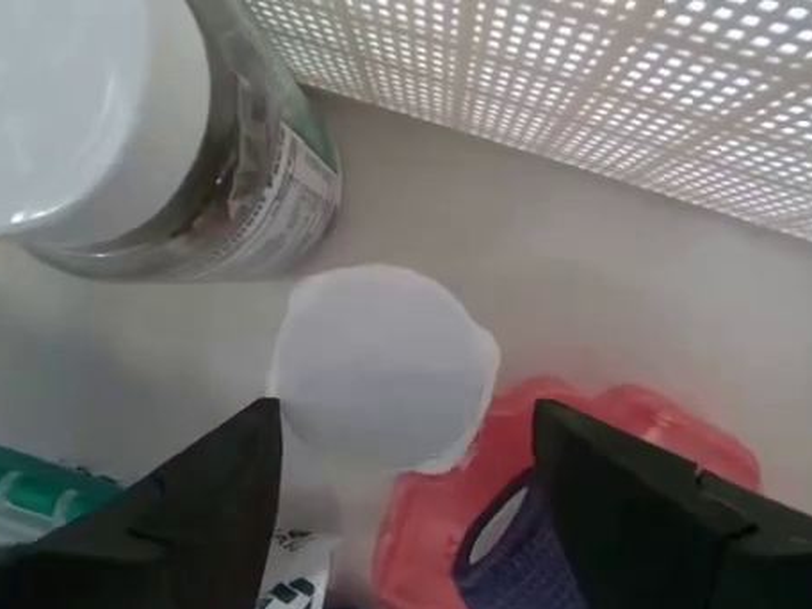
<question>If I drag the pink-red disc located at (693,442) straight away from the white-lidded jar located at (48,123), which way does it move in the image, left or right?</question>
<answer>right</answer>
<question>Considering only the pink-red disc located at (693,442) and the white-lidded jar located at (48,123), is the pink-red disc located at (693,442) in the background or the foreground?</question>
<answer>the background</answer>
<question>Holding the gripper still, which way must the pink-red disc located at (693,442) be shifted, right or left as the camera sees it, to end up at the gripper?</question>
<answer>left</answer>
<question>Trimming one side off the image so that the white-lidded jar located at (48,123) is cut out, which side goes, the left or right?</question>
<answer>left</answer>
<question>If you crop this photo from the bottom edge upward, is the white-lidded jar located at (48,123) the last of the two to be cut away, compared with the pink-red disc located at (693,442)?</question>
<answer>yes</answer>
